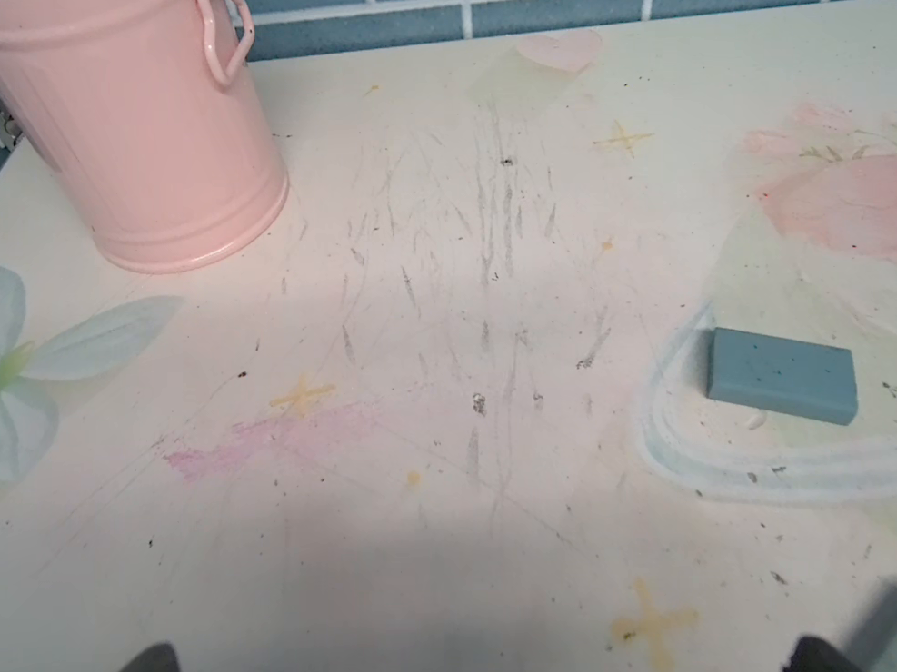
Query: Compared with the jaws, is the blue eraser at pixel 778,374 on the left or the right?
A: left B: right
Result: B
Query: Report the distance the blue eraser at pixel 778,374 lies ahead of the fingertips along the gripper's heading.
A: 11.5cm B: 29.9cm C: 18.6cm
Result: A
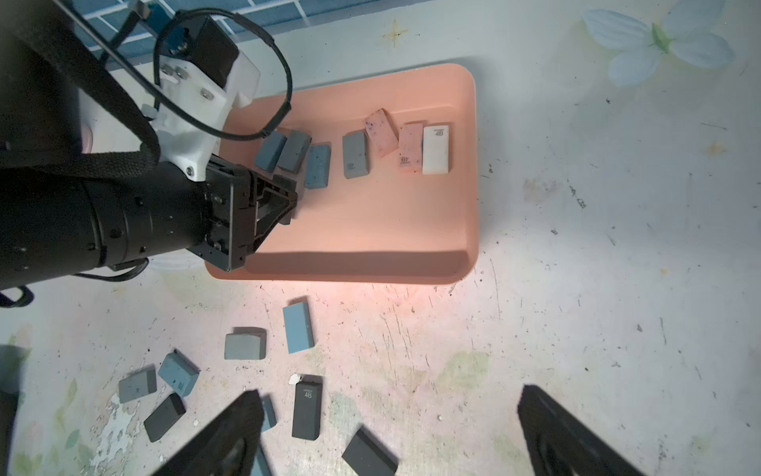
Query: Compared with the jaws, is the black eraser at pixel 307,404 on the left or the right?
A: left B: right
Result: A
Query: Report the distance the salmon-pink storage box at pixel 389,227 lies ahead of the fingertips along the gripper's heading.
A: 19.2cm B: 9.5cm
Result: A
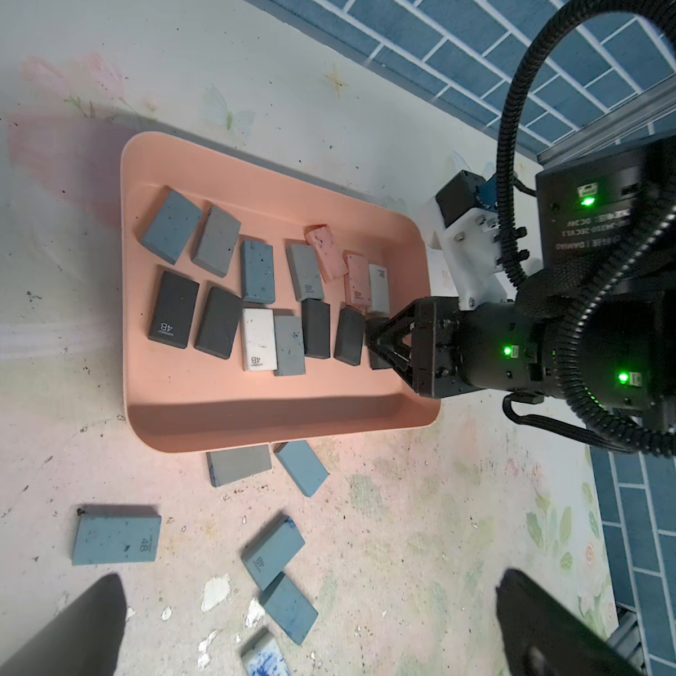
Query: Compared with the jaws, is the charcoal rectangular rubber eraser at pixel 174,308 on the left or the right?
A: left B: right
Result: A
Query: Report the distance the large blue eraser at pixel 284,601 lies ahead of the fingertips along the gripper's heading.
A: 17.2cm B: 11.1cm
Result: B
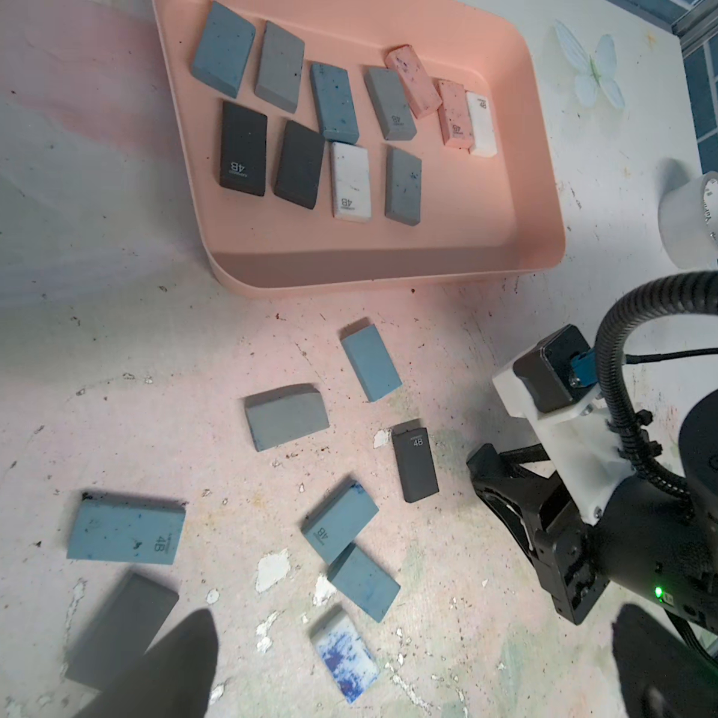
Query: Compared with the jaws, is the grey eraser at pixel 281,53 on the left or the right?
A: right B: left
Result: B
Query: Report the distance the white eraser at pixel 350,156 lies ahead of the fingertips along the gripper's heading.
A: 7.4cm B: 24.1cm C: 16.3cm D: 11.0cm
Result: B
